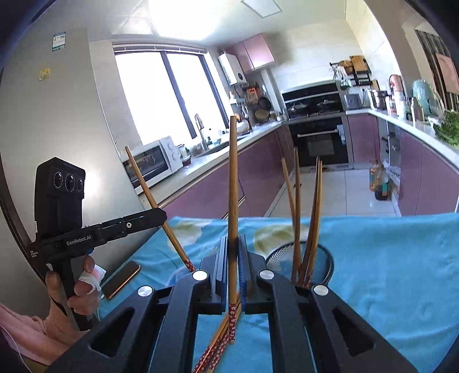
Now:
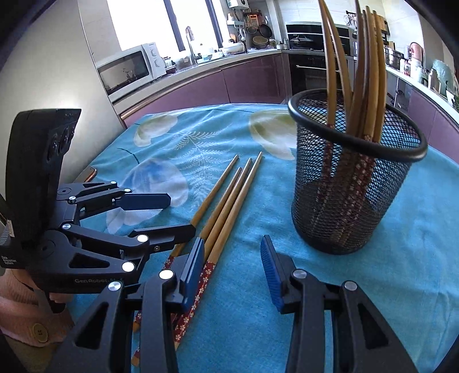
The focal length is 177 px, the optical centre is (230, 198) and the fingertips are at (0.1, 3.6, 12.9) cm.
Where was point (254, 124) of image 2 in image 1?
[257, 241]
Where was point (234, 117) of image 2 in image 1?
[244, 233]
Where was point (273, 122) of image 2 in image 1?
[270, 238]
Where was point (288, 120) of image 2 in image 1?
[281, 235]
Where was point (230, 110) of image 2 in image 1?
[241, 226]
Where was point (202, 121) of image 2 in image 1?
[221, 236]
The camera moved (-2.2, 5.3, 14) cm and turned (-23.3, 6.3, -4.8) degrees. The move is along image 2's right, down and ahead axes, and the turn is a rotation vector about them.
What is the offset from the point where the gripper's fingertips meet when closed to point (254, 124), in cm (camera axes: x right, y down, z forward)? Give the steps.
Same point in image 1: (257, 241)
Lens distortion: too large to triangulate
Depth ≈ 25.7 cm
Right of the camera ≈ 3.8 cm
Down from the camera ≈ -11.7 cm
Offset = (right, down, depth) - fingertips = (3.8, -11.7, 25.7) - (0.1, 3.6, 12.9) = (3.7, -15.3, 12.8) cm
Is that point where the fingertips would close? no
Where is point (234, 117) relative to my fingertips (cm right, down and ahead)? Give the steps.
Same point in image 1: (244, 233)
Lens distortion: too large to triangulate
Depth ≈ 28.2 cm
Right of the camera ≈ 0.7 cm
Down from the camera ≈ -14.0 cm
Offset = (right, down, depth) - fingertips = (0.7, -14.0, 28.2) - (0.1, 3.6, 12.9) = (0.6, -17.6, 15.3) cm
Is that point where the fingertips would close? no
